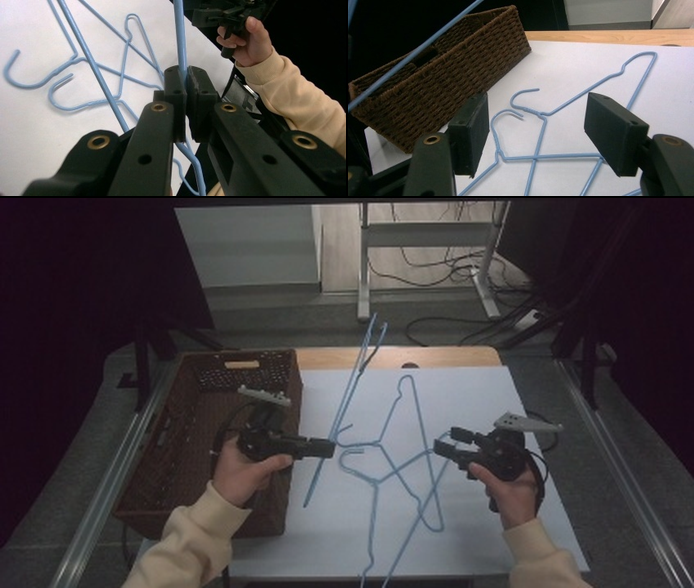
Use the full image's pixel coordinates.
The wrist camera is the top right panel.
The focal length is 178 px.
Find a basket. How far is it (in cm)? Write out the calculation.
Position in the image: (442, 77)
Edge pixels: (379, 133), (518, 18)
Size in pixels = √((518 - 379)² + (133 - 18)²) = 180 px
Actual size ≈ 36.5 cm
Depth = focal length × actual size / size in pixels = 178 × 36.5 / 180 = 36.1 cm
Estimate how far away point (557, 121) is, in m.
0.28
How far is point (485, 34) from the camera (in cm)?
37.9
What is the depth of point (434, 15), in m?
0.76
